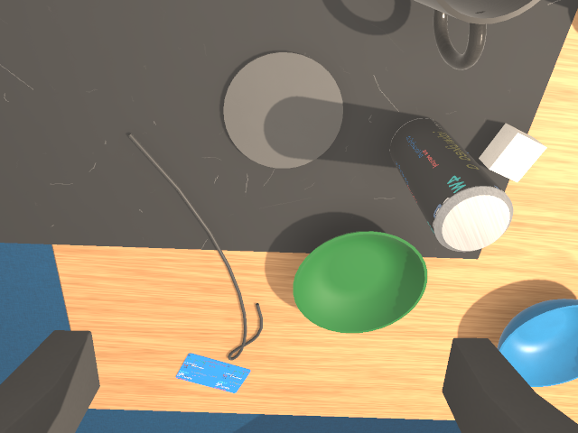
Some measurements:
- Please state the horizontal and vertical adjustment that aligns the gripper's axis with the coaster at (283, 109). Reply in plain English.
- In the plane perpendicular to the gripper's axis, the tool must move to align with the coaster by 0.1 inches to the right and 0.9 inches up.
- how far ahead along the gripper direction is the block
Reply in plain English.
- The along-axis distance from the fingertips to the block works out to 11.3 inches.
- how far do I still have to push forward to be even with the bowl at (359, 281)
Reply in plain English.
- Only counting the approach direction, the bowl at (359, 281) is forward of the fingertip plane by 13.3 inches.
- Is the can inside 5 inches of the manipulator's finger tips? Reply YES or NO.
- NO.
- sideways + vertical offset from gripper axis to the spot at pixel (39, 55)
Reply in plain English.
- Before approaching the spot at pixel (39, 55), the arm must first move 7.5 inches to the left and 2.7 inches up.
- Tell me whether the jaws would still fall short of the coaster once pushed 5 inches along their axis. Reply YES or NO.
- YES.
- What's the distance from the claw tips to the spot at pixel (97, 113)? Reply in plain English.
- The gap between the jaw tips and the spot at pixel (97, 113) is about 13.2 inches.
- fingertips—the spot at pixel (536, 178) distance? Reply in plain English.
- The spot at pixel (536, 178) sits 16.2 inches from the gripper's fingertips.
